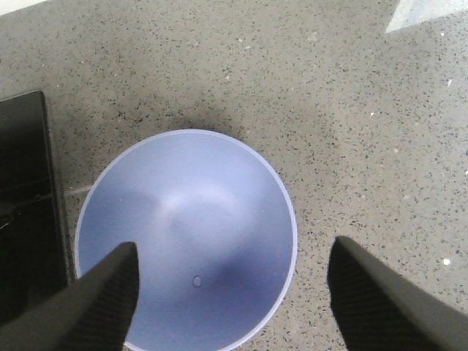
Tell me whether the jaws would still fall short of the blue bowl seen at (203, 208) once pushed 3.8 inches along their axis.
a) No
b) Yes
b
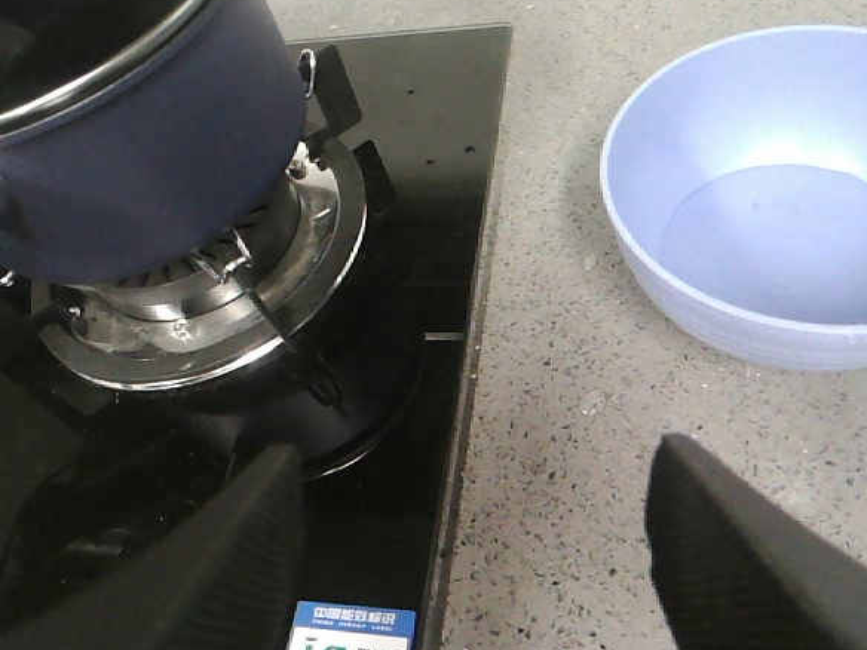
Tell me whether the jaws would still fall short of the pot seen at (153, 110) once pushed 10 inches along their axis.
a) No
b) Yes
a
